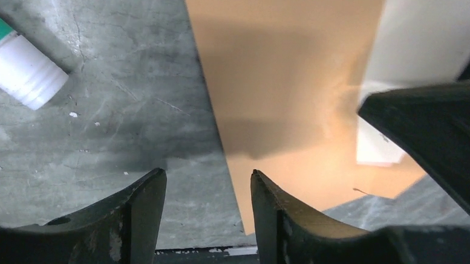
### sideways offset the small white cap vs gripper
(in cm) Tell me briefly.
Estimate: 6.5 cm to the left.

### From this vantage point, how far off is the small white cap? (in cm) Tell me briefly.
The depth is 9.0 cm.

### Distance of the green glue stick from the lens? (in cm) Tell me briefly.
The green glue stick sits about 8.7 cm away.

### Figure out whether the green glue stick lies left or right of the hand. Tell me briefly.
Pretty sure it's left.

